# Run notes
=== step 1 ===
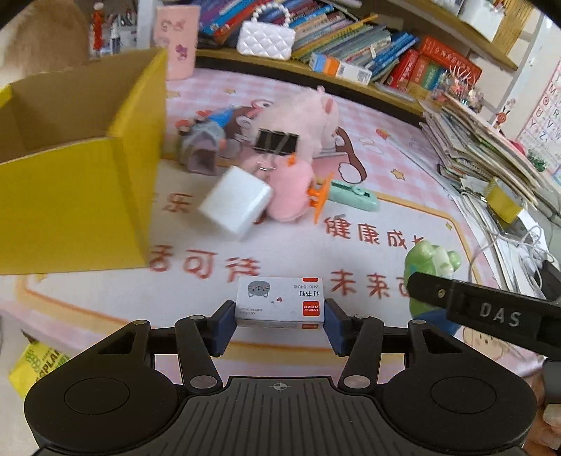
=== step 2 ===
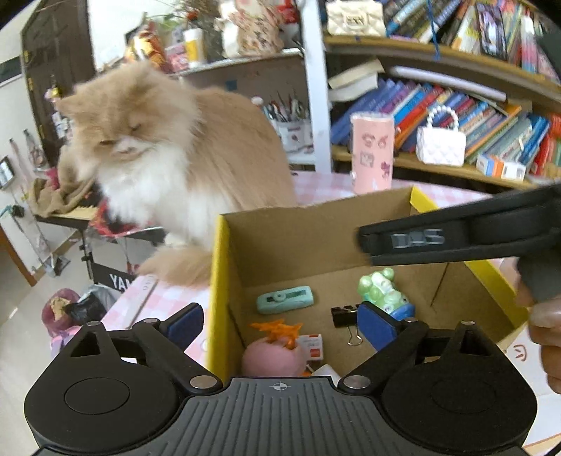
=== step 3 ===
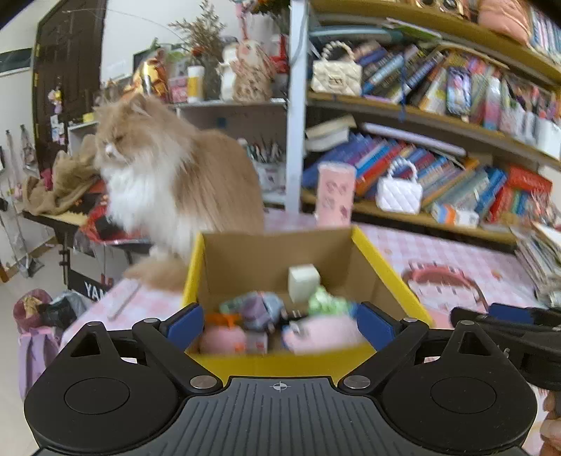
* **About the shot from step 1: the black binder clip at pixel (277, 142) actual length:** 0.041 meters
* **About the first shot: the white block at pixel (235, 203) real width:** 0.046 meters
